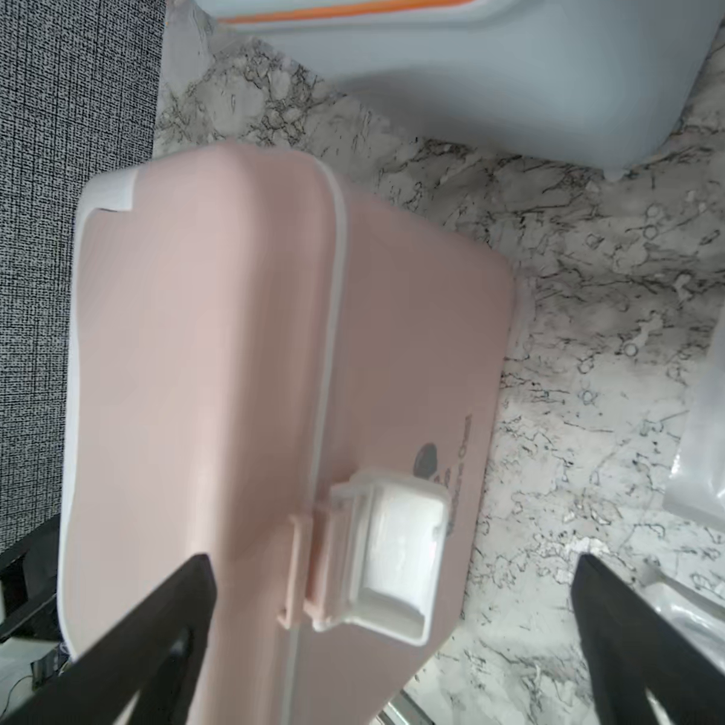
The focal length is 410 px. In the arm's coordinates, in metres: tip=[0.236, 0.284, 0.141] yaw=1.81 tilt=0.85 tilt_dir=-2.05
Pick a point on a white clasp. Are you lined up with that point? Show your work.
White clasp: pixel (394, 552)
Where the gripper would land if lowered vertically: (446, 554)
Error right in the picture ≈ -0.015 m
Error up in the picture ≈ -0.002 m
Picture right, in the arm's axes = (cos(yaw), sin(yaw)) = (cos(1.81), sin(1.81)) = (-0.237, 0.972)
Picture up, in the arm's axes = (-sin(yaw), cos(yaw)) = (-0.972, -0.237)
Move = error right × picture right + error up × picture up = -0.015 × (-0.237, 0.972) + (-0.002) × (-0.972, -0.237) = (0.005, -0.014) m
Target = tip + move = (0.236, 0.284) + (0.005, -0.014) = (0.241, 0.270) m
Distance to move = √(0.005² + (-0.014)²) = 0.015 m
Lined up (within 0.02 m)? 0.015 < 0.02, so yes
